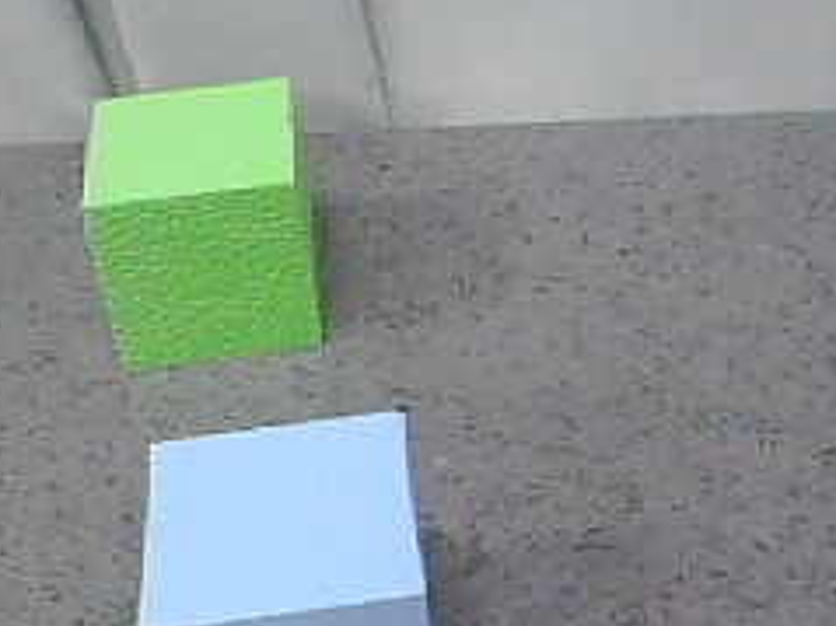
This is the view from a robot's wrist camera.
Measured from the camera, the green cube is 48.6 centimetres away.
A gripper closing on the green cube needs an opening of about 6.2 centimetres.
